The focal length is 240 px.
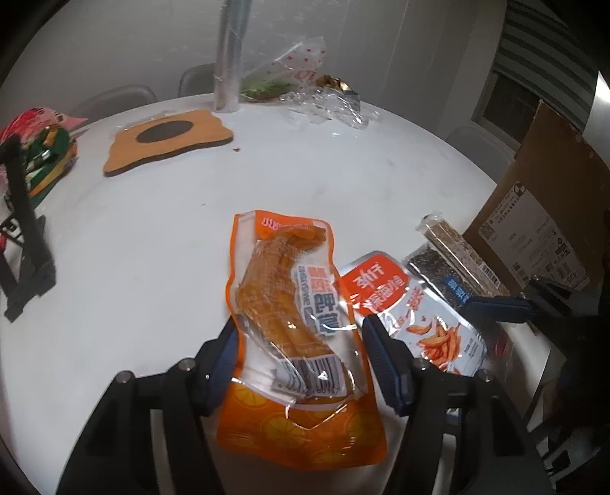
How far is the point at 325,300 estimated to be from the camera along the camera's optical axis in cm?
13.6

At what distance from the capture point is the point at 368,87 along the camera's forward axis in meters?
1.078

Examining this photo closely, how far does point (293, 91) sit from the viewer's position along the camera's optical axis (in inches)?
16.38

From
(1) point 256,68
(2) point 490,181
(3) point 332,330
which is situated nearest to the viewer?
(3) point 332,330

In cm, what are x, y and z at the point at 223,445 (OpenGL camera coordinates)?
(-3.7, -8.7, -7.7)

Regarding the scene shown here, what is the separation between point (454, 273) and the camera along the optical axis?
174mm

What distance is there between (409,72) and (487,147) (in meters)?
0.766

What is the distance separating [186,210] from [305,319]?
5.46 inches

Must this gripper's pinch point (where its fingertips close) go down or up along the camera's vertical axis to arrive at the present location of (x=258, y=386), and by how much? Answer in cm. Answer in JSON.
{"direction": "down", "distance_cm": 2.7}

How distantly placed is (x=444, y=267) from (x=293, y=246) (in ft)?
0.430

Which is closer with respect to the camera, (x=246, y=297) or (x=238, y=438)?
(x=238, y=438)

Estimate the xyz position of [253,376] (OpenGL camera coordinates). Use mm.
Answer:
(-24, -59, -102)

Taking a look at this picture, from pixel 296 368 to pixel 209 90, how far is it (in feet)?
3.160

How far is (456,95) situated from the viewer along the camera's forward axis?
1.257 metres

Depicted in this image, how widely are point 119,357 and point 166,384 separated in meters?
0.073

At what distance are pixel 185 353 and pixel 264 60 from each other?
505 millimetres

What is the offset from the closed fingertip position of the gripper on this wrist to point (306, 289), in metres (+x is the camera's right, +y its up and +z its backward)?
(0.002, 0.015, -0.007)

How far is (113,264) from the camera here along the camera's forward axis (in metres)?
0.134

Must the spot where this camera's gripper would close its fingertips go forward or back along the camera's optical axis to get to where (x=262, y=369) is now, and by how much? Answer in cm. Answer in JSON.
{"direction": "back", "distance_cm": 2.6}

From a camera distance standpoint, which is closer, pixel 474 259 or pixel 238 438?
pixel 238 438

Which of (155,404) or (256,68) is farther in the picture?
(256,68)

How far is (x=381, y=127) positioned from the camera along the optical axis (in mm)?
454

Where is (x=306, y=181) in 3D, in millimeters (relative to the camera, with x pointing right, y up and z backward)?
(3, 80, -237)

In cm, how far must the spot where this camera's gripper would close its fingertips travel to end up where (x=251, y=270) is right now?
4.2

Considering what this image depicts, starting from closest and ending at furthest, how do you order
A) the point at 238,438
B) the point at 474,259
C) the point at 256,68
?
1. the point at 238,438
2. the point at 474,259
3. the point at 256,68

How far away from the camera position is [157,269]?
0.140m

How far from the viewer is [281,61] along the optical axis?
0.336 meters
